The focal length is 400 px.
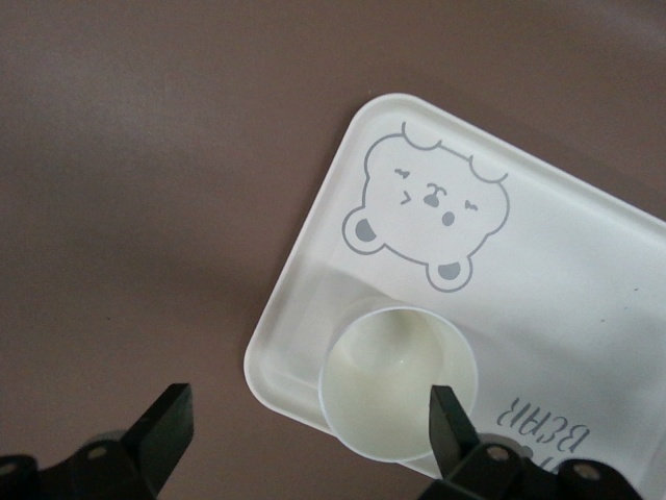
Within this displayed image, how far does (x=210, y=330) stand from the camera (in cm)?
27.0

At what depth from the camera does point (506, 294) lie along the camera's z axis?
27.2 cm

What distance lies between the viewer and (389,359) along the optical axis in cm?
26.7

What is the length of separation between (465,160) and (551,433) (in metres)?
0.199

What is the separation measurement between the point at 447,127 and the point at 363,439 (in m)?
0.193

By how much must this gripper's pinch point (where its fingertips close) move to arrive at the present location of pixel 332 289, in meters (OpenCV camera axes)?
(0.008, -0.040, 0.102)

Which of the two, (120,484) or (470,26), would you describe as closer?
(120,484)

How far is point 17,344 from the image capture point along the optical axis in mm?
267

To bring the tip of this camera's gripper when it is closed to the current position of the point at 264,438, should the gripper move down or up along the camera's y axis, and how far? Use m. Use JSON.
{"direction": "down", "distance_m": 0.064}

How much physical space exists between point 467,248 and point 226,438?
209 millimetres

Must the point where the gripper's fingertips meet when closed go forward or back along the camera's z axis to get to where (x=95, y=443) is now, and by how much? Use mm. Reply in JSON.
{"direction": "back", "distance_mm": 58}

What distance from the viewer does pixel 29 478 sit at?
0.318 feet

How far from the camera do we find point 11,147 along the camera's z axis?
0.257m

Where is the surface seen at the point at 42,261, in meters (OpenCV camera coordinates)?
(-0.194, 0.005, 0.263)

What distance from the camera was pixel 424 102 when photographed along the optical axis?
0.828 ft

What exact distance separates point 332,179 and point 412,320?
10.4 cm

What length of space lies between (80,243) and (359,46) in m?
0.223

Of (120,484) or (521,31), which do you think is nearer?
(120,484)

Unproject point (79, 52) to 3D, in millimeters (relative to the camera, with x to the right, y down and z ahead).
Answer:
(-163, -128, 254)

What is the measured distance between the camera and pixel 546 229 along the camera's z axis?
0.269 metres

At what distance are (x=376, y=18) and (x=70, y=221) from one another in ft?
0.783

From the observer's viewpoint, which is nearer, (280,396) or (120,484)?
(120,484)

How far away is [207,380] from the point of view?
0.894 ft

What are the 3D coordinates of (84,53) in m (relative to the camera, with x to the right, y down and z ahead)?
(-0.160, -0.128, 0.254)

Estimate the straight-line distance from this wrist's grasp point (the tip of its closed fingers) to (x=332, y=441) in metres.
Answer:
0.133
